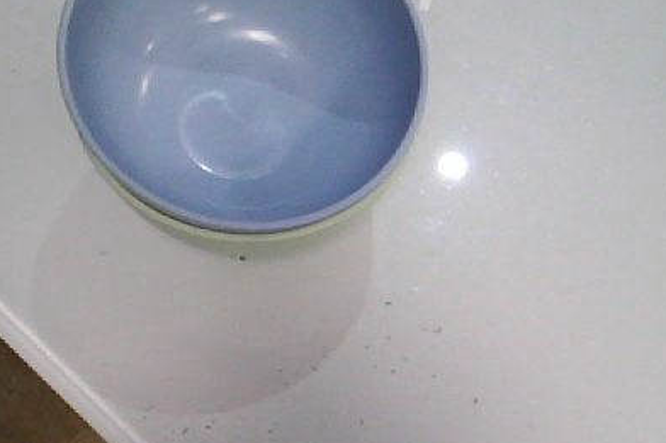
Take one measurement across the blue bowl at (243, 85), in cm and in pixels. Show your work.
Actual size ≈ 13.4 cm
Opposite edges: (60, 72), (423, 72)
Size in pixels = 423 − 60 = 363 px
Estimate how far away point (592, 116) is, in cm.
39.4
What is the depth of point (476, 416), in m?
0.338
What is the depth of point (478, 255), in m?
0.364
